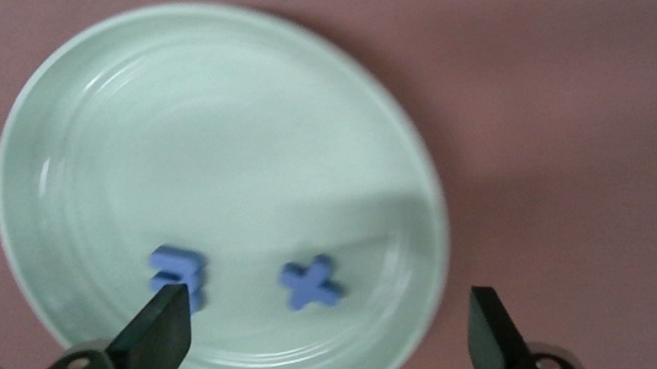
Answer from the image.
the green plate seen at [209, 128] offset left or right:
Left by 5.7 centimetres
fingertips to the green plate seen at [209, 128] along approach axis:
5.5 centimetres
